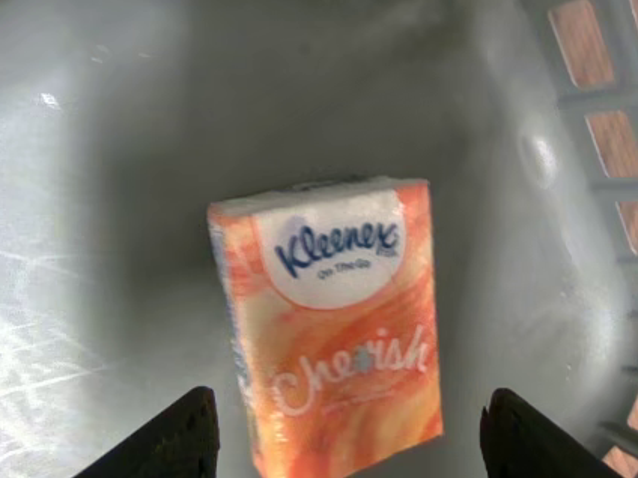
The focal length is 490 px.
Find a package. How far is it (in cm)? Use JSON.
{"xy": [324, 248], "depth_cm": 10.5}
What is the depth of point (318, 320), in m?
0.11
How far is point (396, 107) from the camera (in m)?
0.14
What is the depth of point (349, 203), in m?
0.11
